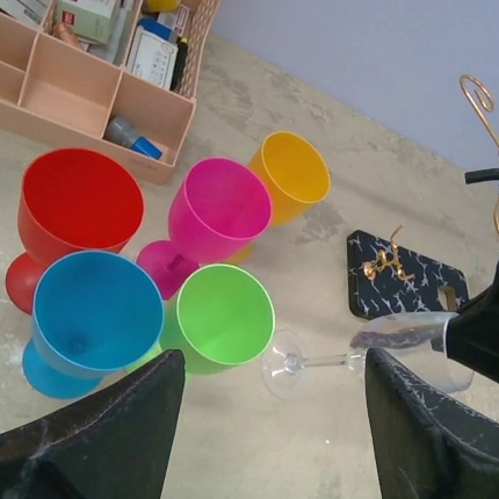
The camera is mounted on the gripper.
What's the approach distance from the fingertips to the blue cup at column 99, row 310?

14.9 cm.

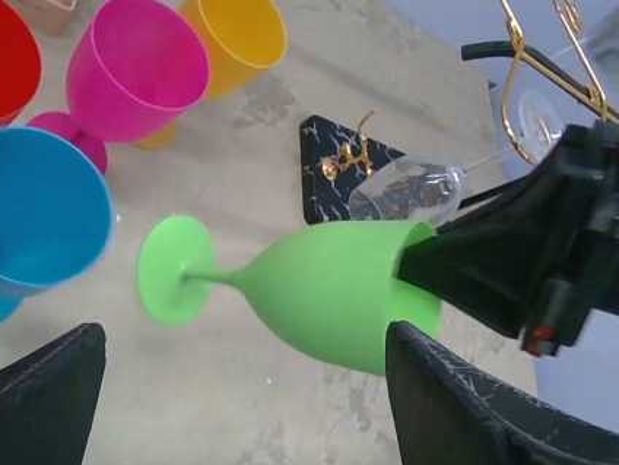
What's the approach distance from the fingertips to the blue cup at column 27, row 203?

14.6 cm.

